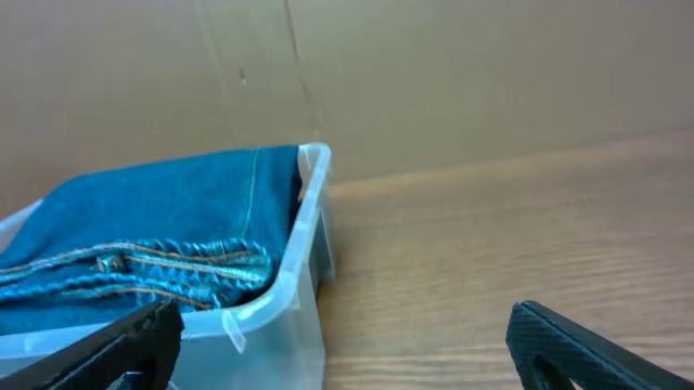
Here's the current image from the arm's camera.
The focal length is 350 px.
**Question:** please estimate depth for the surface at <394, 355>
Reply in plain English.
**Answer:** From the lens, the surface at <394, 355> is about 30 cm away.

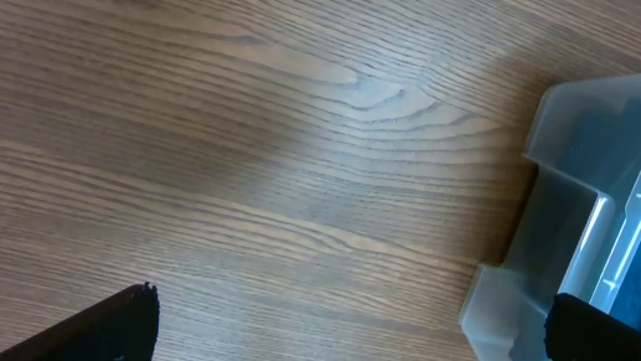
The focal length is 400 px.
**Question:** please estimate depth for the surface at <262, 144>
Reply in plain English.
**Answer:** From the lens, the surface at <262, 144> is about 31 cm away.

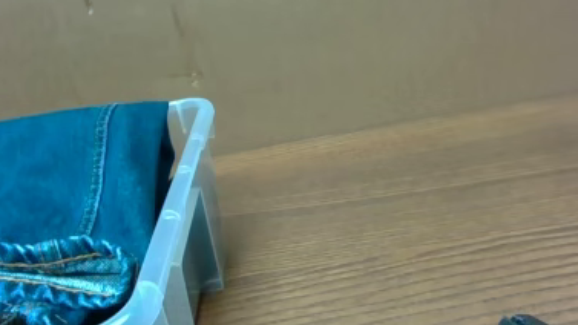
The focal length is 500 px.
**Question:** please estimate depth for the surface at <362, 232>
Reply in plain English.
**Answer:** From the lens, the surface at <362, 232> is about 44 cm away.

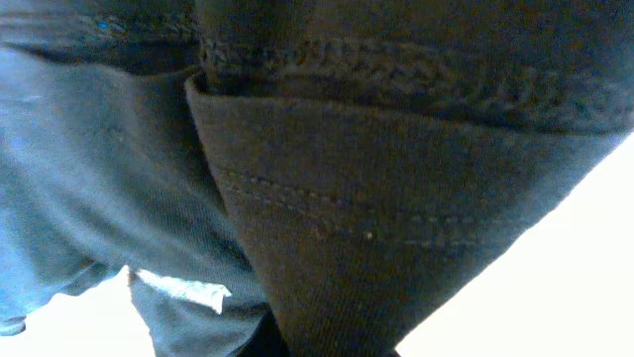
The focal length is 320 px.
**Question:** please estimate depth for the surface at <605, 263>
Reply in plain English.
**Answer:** From the lens, the surface at <605, 263> is about 11 cm away.

